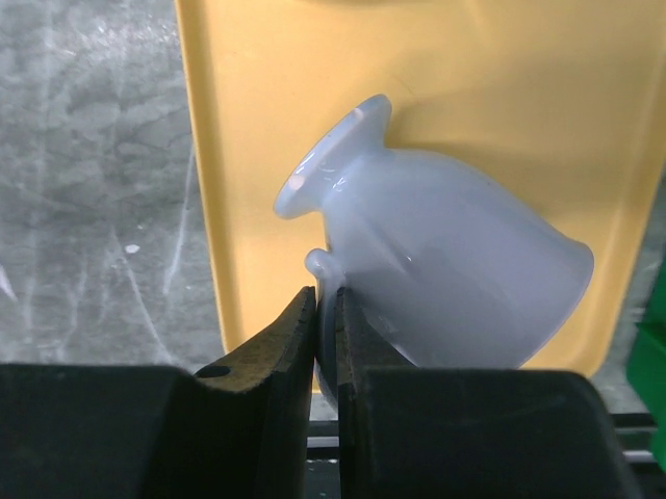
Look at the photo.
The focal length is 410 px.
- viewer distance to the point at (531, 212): 14.3cm
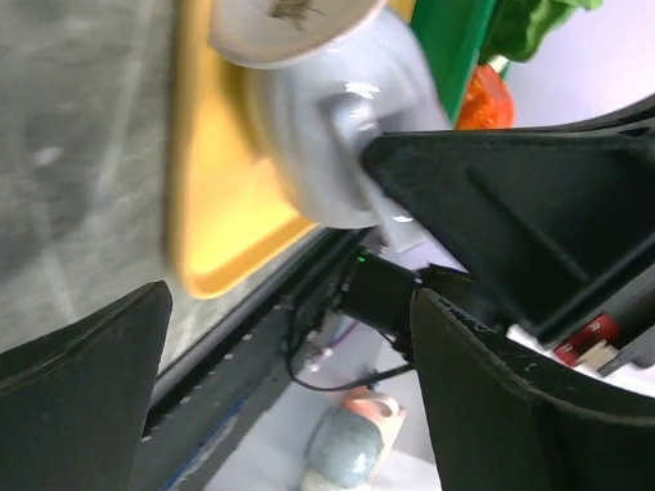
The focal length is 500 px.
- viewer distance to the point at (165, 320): 14.7cm
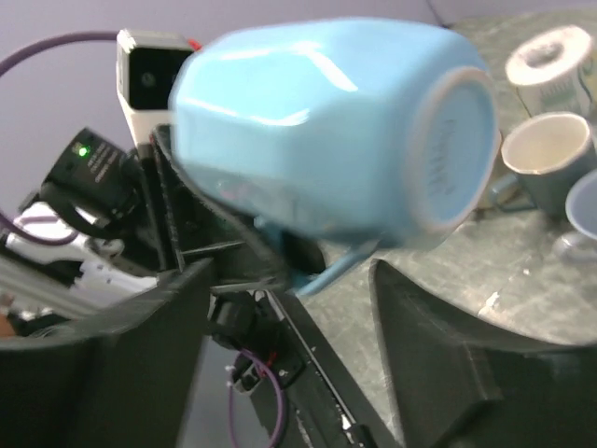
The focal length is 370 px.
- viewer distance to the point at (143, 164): 22.1cm
